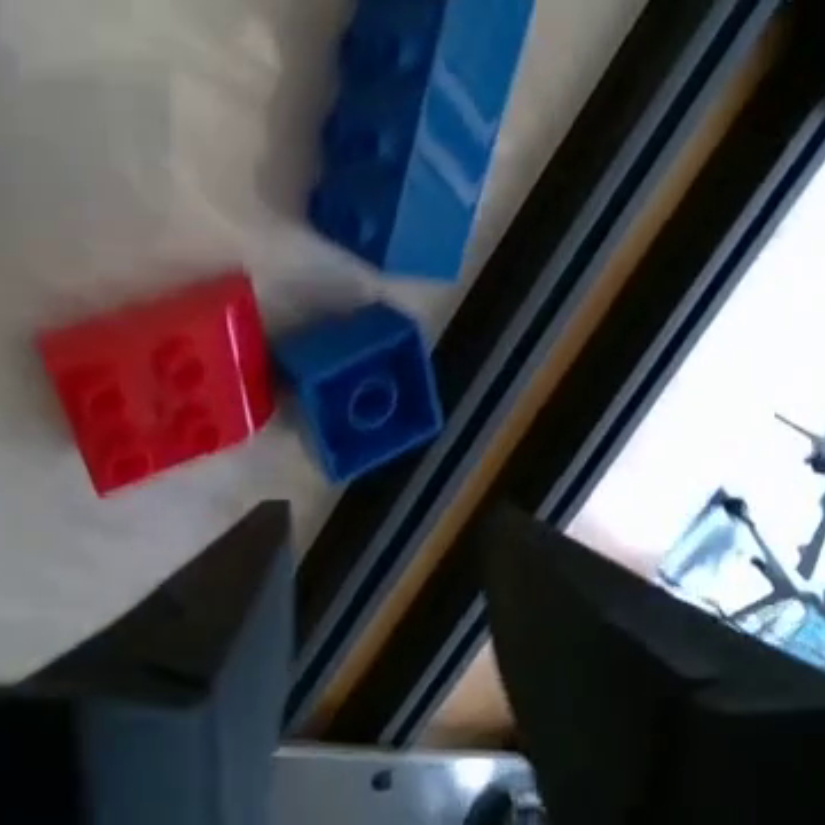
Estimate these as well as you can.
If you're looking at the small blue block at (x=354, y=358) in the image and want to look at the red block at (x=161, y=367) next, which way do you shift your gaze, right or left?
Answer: Left
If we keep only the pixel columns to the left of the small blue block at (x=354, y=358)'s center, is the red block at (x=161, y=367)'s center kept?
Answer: Yes
